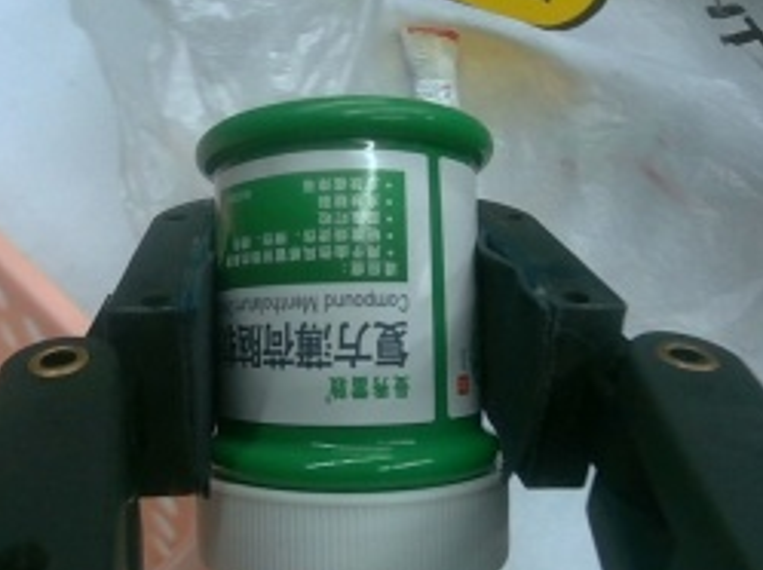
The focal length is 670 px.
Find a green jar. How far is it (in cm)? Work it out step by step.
Position in the image: (353, 448)
Endpoints: (219, 352), (473, 348)
Apparent span = √((473 − 219)² + (352 − 348)²) = 254 px
True span ≈ 3.5 cm
Depth = focal length × true span ÷ apparent span = 670 × 3.5 ÷ 254 = 9.2 cm
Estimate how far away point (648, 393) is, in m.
0.070
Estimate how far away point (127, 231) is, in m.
0.260
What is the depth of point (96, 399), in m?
0.070
